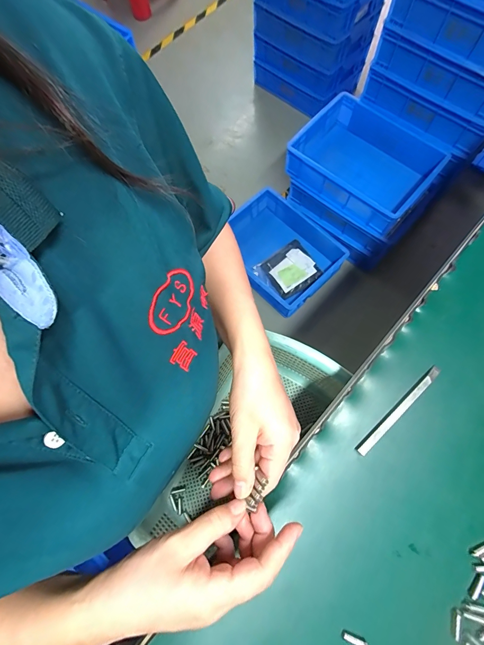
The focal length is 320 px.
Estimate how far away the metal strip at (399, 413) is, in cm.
32.4
